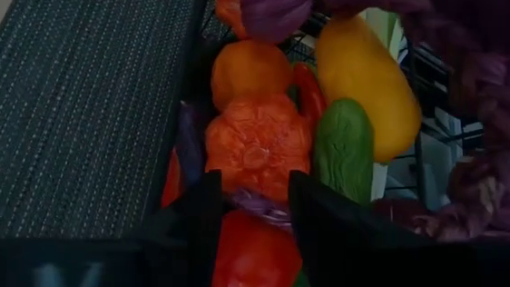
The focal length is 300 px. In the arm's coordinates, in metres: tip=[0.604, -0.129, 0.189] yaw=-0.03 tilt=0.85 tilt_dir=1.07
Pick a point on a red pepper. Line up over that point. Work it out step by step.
Red pepper: pixel (253, 260)
Spot straight below the gripper: (151, 225)
Gap right in the picture: about 0.031 m
Gap up in the picture: about -0.027 m
Picture right, in the arm's axes = (cos(yaw), sin(yaw)) = (cos(-0.03), sin(-0.03)) = (1.000, -0.030)
Picture up, in the arm's axes = (-sin(yaw), cos(yaw)) = (0.030, 1.000)
Move = gap right * picture right + gap up * picture up = 0.031 * (1.000, -0.030) + (-0.027) * (0.030, 1.000) = (0.030, -0.028) m
New position = tip + move = (0.604, -0.129) + (0.030, -0.028) = (0.634, -0.157) m
Length of the move = sqrt(0.030^2 + (-0.028)^2) = 0.041 m
Lined up to begin with (within 0.02 m)? 0.041 >= 0.02, so no
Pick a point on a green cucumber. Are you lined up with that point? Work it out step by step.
Green cucumber: pixel (344, 151)
Spot straight below the gripper: (151, 225)
Gap right in the picture: about 0.076 m
Gap up in the picture: about 0.032 m
Picture right, in the arm's axes = (cos(yaw), sin(yaw)) = (cos(-0.03), sin(-0.03)) = (1.000, -0.030)
Picture up, in the arm's axes = (-sin(yaw), cos(yaw)) = (0.030, 1.000)
Move = gap right * picture right + gap up * picture up = 0.076 * (1.000, -0.030) + 0.032 * (0.030, 1.000) = (0.077, 0.030) m
New position = tip + move = (0.604, -0.129) + (0.077, 0.030) = (0.681, -0.099) m
Length of the move = sqrt(0.077^2 + 0.030^2) = 0.083 m
Lined up (within 0.02 m)? 0.083 >= 0.02, so no
